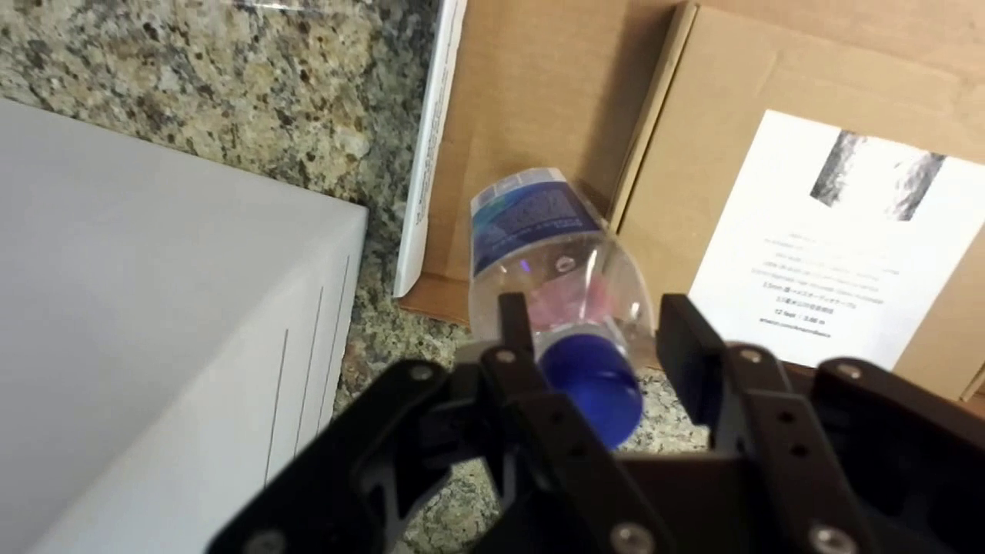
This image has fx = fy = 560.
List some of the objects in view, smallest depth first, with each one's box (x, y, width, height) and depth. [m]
white box: [0, 100, 366, 454], 0.176 m
brown cardboard box: [612, 5, 373, 394], 0.271 m
brown cardboard box: [399, 0, 586, 323], 0.293 m

